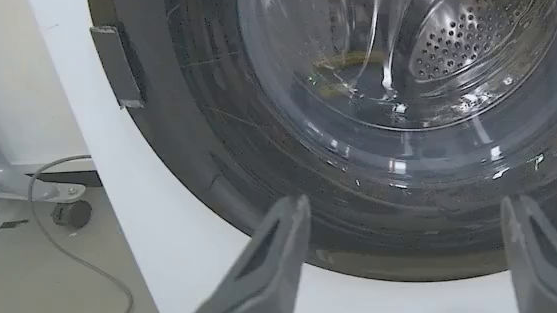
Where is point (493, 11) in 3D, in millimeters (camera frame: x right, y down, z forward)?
(182, -128, 398)

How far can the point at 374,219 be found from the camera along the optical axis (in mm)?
448

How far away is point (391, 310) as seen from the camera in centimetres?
54.9

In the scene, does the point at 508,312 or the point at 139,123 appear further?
the point at 508,312

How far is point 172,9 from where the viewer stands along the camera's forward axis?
38.8 centimetres

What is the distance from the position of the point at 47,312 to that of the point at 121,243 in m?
0.169

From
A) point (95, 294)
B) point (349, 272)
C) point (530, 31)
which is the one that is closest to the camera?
point (530, 31)

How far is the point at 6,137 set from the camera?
1168mm

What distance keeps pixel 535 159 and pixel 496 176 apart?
39 millimetres

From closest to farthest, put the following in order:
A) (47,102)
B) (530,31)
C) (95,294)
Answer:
(530,31)
(95,294)
(47,102)

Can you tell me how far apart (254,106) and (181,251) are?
19.2cm

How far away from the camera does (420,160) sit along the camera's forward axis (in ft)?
1.537

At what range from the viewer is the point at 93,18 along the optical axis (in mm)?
393

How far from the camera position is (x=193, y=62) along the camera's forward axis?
1.341ft

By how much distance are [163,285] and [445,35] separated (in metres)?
0.397

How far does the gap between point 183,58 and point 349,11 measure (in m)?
0.138

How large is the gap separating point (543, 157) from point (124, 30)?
0.353 m

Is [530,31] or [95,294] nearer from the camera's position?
[530,31]

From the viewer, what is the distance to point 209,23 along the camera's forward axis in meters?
0.402

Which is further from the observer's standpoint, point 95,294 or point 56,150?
point 56,150

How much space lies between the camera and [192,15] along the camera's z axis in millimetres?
395

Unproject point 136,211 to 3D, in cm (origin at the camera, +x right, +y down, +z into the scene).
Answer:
(-13.3, 5.5, 52.1)

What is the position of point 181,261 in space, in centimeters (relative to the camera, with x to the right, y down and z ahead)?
(-9.9, 11.1, 54.9)
